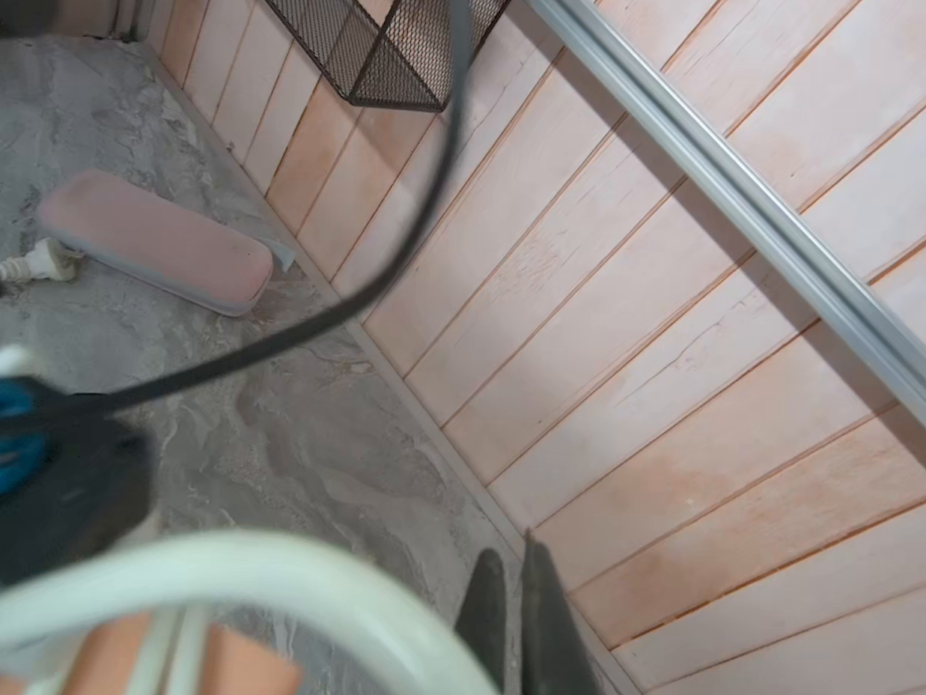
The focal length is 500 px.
Prompt: Distance of the pink pencil case at pixel x=104, y=217 from the lens? (Unit: cm) Roughly is fine. Just the number.
Response: 42

Prompt: Please check if the pink pencil case at pixel x=104, y=217's width goes beyond 3 centimeters. Answer yes or no.
Response: yes

